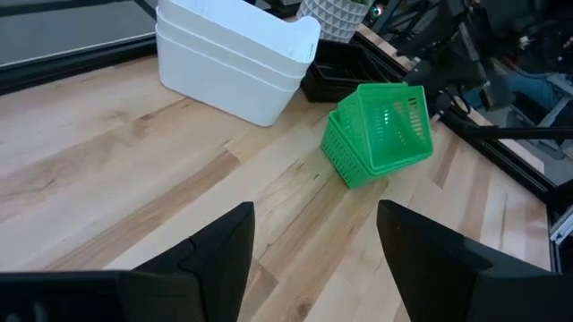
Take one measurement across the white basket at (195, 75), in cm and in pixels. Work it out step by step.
Real span ≈ 17.5 cm
Opposite edges: (158, 55), (281, 111)
Span in the image = √((281 − 158)² + (111 − 55)²) = 135 px
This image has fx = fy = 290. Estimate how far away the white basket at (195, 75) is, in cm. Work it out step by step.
Depth = focal length × real span ÷ span in the image = 290 × 17.5 ÷ 135 = 37.6 cm
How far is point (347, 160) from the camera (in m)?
0.41
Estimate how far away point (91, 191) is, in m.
0.29
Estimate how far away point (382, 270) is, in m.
0.37
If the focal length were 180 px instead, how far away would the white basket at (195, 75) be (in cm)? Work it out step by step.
Depth = focal length × real span ÷ span in the image = 180 × 17.5 ÷ 135 = 23.3 cm
